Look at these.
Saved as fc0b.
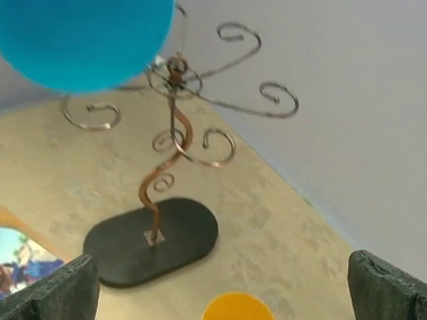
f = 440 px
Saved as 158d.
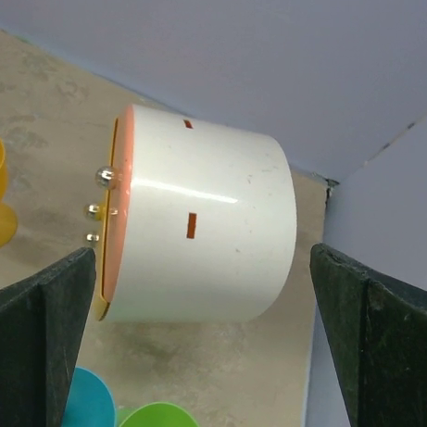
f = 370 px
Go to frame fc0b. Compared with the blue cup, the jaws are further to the right in the image.
